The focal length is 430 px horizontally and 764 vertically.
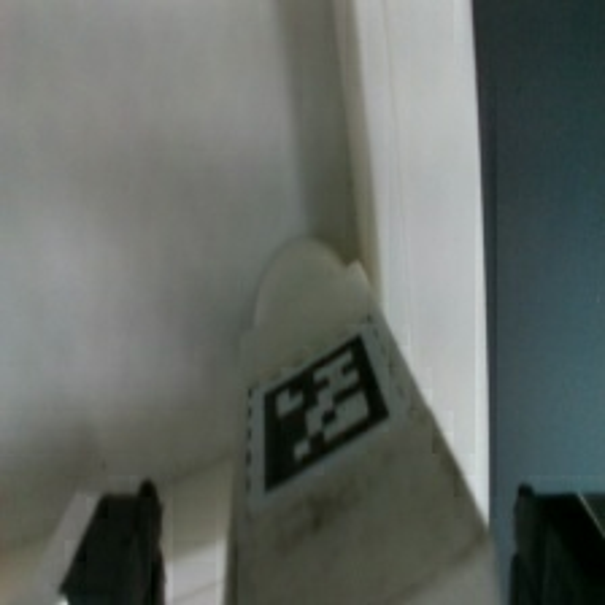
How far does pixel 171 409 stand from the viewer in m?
0.14

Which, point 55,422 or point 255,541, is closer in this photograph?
point 255,541

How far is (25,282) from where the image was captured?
0.12 metres

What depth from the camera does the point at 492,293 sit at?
14.7 centimetres

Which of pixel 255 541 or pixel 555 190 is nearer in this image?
pixel 255 541

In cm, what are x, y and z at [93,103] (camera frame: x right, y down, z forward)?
(-5.8, -3.0, 11.7)

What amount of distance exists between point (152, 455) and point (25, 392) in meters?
0.04

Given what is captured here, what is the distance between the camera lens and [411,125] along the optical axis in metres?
0.10

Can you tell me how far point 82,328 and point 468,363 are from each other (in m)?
0.11

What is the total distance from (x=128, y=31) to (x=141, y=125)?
1.4cm

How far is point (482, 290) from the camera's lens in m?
0.11

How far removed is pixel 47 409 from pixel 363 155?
103mm

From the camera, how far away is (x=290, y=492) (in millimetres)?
67

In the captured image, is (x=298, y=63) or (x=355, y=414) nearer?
(x=355, y=414)

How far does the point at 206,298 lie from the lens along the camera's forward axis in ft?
0.43

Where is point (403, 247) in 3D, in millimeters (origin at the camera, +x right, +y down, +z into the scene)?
(25, -7, 109)

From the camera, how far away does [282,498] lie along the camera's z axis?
6.7cm

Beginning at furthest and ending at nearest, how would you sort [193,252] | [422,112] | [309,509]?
[193,252], [422,112], [309,509]

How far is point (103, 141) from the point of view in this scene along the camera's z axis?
0.12 m

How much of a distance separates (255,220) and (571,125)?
105 mm

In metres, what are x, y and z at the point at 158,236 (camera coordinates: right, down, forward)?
(-0.044, -0.010, 0.125)

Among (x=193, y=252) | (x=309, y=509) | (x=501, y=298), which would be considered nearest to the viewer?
(x=309, y=509)

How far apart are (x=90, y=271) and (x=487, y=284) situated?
0.13 m
